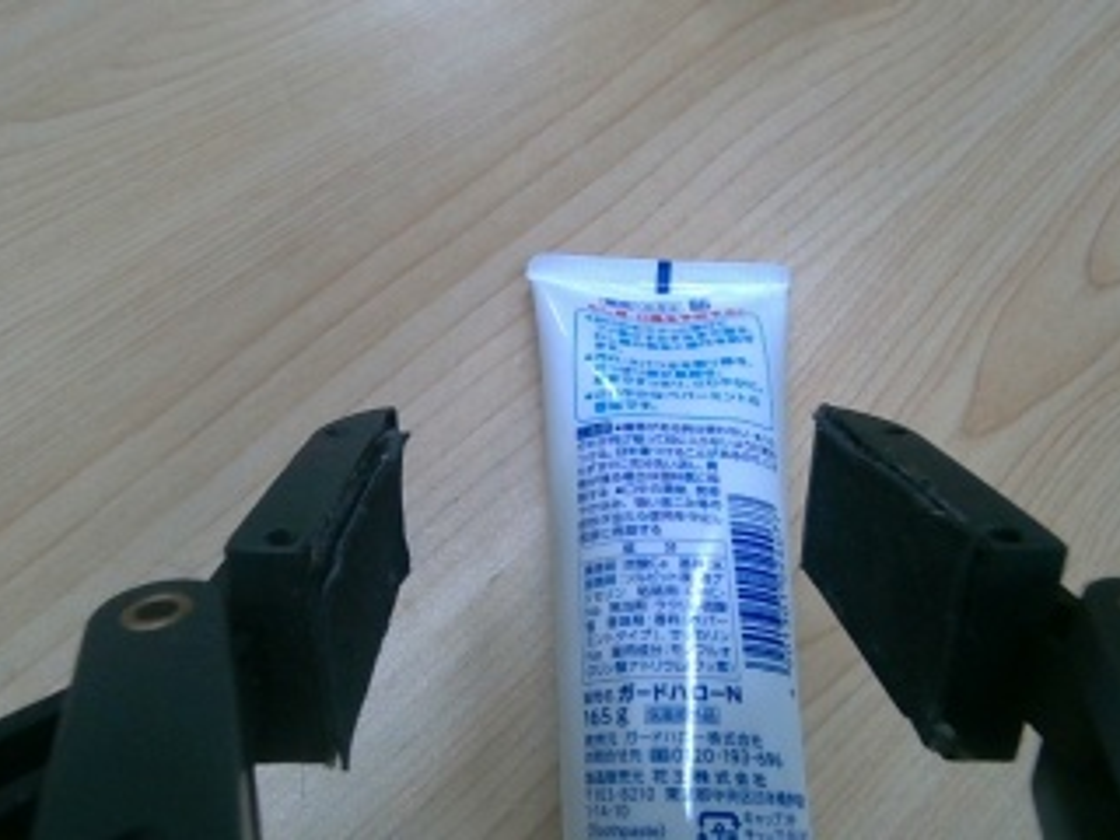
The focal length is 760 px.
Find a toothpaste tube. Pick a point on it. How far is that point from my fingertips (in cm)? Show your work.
Where the fingertips would meet: at (593, 470), depth ~ 11.4 cm
Toothpaste tube: at (670, 526), depth ~ 13.7 cm
Forward = object depth - fingertip depth = 13.7 - 11.4 = 2.3 cm
Right of the fingertips ~ 1.6 cm
Down from the fingertips ~ 1.2 cm
Straight-line distance = sqrt(forward**2 + right**2 + down**2) = sqrt(2.3**2 + 1.6**2 + 1.2**2) = 3.0 cm
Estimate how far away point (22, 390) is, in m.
0.180
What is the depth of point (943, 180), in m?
0.200
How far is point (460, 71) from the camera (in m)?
0.215
